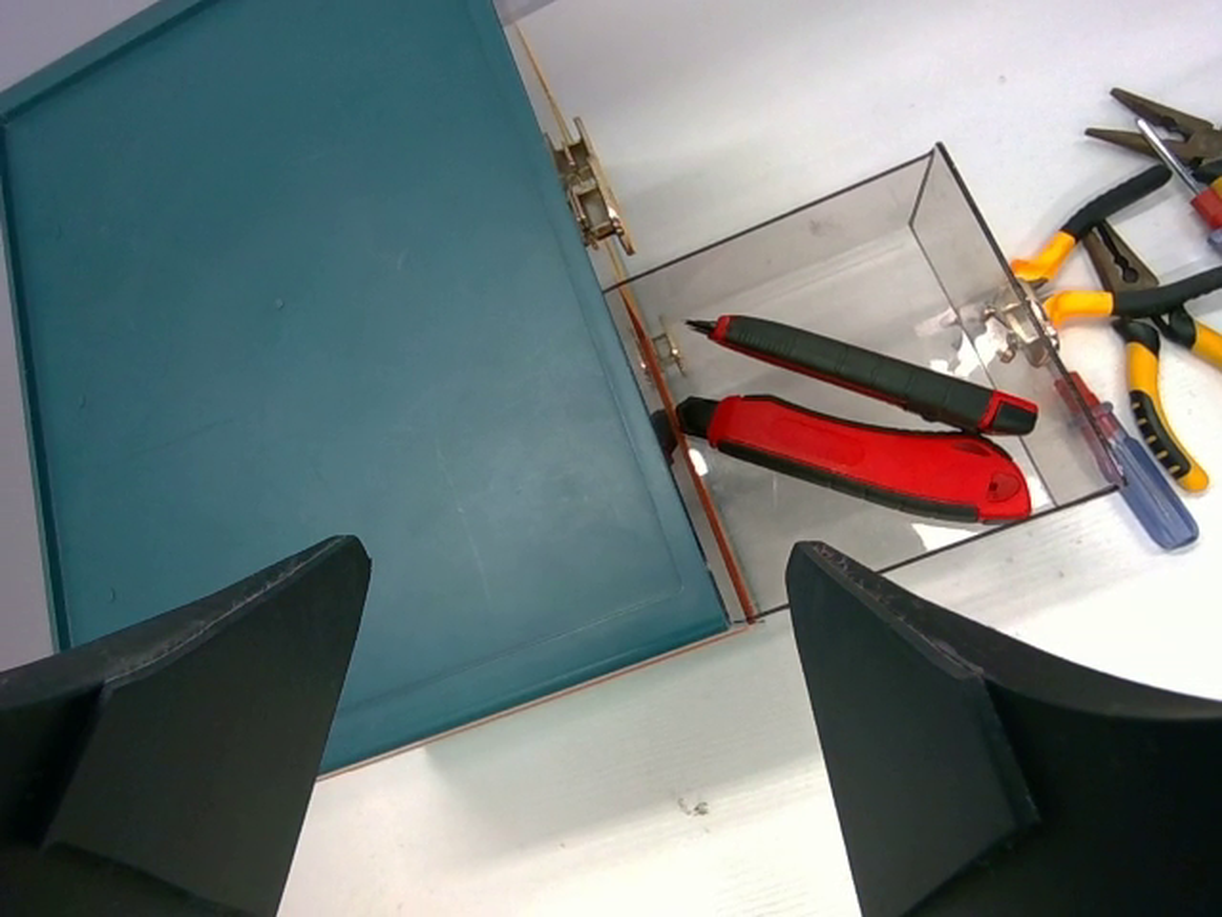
If I want to set a napkin beside the smooth teal chest on the side facing the slim cutter seen at (860, 373), which side of the smooth teal chest is that in the image, left or right?
Answer: right
Pushing the smooth teal chest over toward the broader red cutter seen at (860, 449): right or left, camera view?
Answer: right
